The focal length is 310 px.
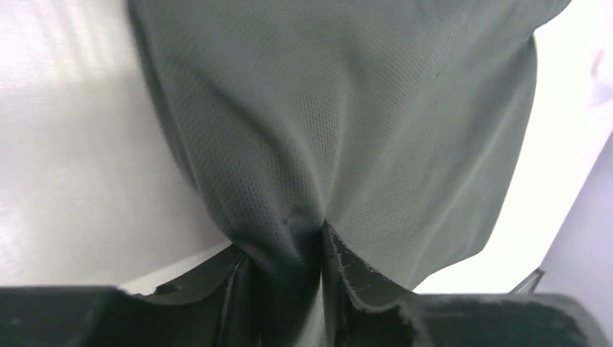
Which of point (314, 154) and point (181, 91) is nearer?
point (181, 91)

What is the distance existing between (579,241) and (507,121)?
0.503 metres

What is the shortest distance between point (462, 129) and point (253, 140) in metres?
0.156

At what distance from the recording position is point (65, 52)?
3.18 inches

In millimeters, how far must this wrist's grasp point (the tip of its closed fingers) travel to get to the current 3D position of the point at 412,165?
89

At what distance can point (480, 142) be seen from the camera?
220 millimetres

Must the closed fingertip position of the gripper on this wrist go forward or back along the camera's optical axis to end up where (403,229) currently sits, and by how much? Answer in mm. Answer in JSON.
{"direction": "forward", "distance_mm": 62}

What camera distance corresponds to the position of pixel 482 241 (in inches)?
12.31

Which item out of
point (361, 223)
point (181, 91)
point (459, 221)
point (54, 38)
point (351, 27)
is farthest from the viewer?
point (459, 221)

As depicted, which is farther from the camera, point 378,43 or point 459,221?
point 459,221

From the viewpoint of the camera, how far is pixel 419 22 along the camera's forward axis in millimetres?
144

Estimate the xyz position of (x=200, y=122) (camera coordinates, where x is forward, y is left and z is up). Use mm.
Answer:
(105, 38, 18)

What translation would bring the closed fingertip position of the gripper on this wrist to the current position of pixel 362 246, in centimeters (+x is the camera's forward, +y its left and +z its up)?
(4.6, -4.0, -1.9)

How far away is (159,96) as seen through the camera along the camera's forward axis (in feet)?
0.319

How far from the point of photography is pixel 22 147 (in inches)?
3.34

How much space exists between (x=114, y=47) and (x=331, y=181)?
9.9cm

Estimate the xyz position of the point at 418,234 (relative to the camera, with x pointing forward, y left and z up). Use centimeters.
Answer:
(22.2, -7.7, -4.2)

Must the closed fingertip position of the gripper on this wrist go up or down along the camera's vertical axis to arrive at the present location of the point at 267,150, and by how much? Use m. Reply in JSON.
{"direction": "up", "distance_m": 0.034}

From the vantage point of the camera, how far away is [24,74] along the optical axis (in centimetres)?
7.9

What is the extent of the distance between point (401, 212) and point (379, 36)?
0.112 m

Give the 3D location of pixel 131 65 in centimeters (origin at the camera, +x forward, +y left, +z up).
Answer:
(8.9, 5.2, 3.2)

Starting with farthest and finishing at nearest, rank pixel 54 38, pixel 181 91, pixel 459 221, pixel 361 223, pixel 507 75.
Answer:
pixel 459 221 → pixel 507 75 → pixel 361 223 → pixel 181 91 → pixel 54 38

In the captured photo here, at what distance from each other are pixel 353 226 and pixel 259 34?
116 mm

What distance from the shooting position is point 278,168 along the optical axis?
120mm

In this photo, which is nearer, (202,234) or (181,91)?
(181,91)

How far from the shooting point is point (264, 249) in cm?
11.5

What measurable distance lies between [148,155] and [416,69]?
0.416ft
